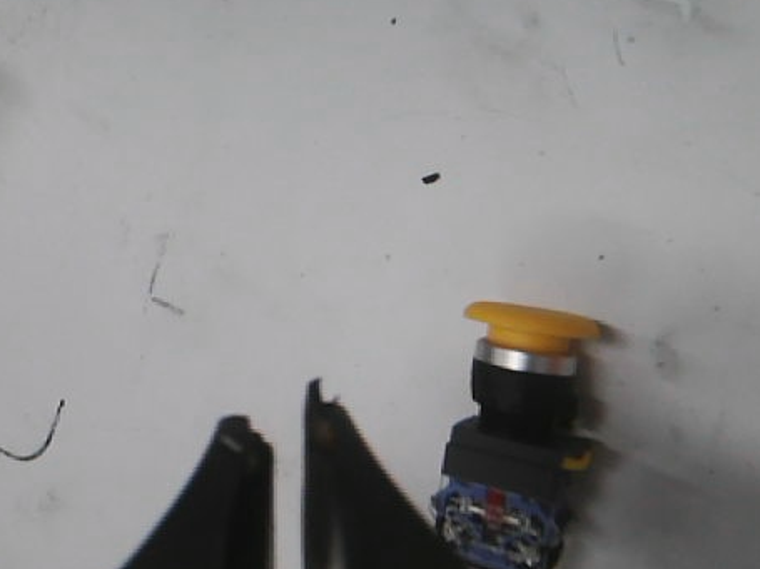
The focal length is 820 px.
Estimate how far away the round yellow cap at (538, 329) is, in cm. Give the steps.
Real size ≈ 3.1 cm
Edge pixels: (480, 321), (591, 338)
Apparent size = √((591 - 480)² + (338 - 321)²) = 112 px
Depth = focal length × real size / apparent size = 820 × 3.1 / 112 = 22.7 cm
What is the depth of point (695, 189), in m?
0.25
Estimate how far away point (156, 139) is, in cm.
33.9
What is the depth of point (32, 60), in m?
0.38
